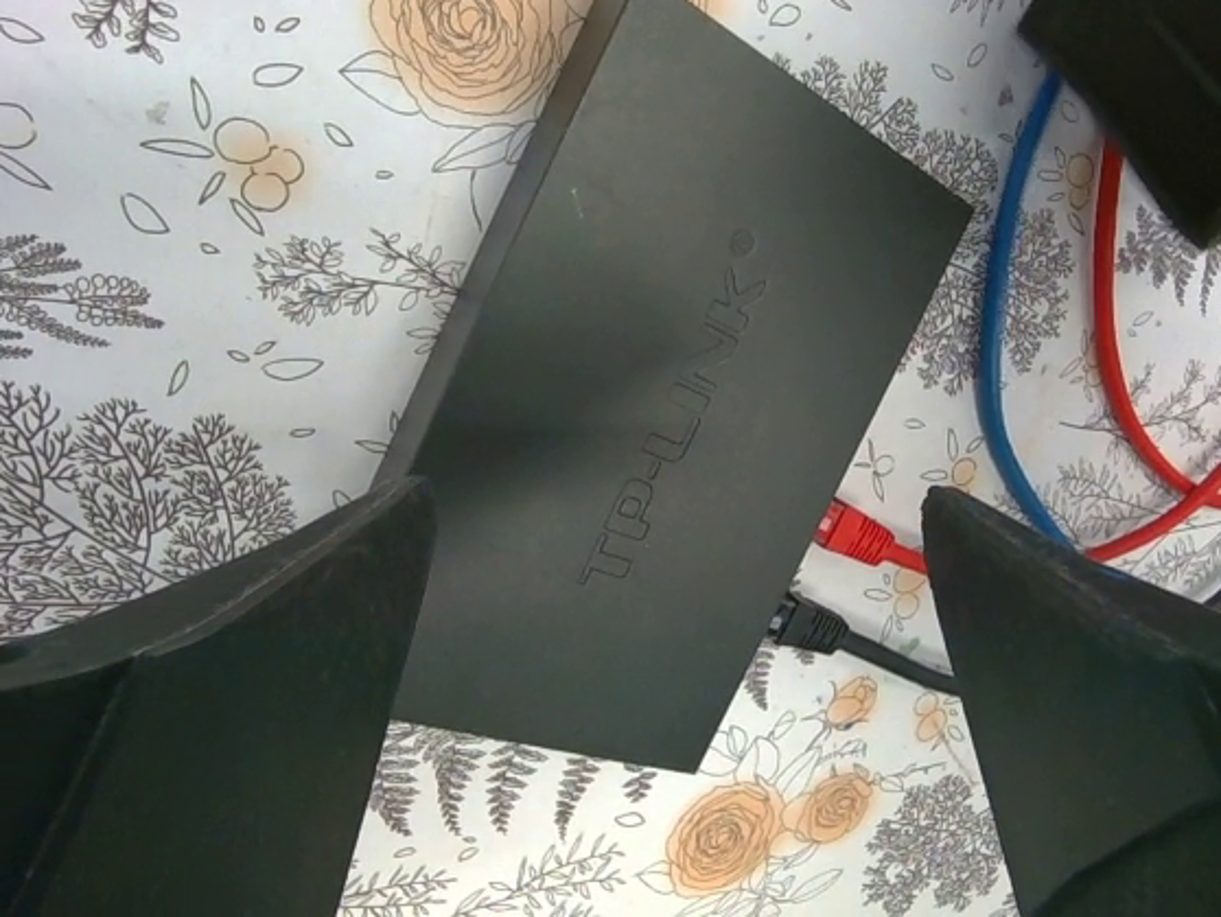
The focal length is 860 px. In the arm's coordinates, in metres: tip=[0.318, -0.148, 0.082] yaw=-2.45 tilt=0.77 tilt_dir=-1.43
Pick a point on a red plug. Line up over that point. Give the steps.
Red plug: pixel (847, 532)
Going straight down, the gripper lands at: (596, 445)
Offset right in the image ≈ 0.073 m
Offset up in the image ≈ -0.036 m
Image right, in the arm's axes = (cos(yaw), sin(yaw)) = (cos(-2.45), sin(-2.45)) = (-0.770, -0.638)
Image up, in the arm's axes = (-sin(yaw), cos(yaw)) = (0.638, -0.770)
Move = offset right × image right + offset up × image up = 0.073 × (-0.770, -0.638) + (-0.036) × (0.638, -0.770) = (-0.079, -0.019) m
New position = tip + move = (0.318, -0.148) + (-0.079, -0.019) = (0.239, -0.167) m
Distance to move = √((-0.079)² + (-0.019)²) = 0.081 m
Lined up before moving (within 0.02 m)? 0.081 ≥ 0.02, so no
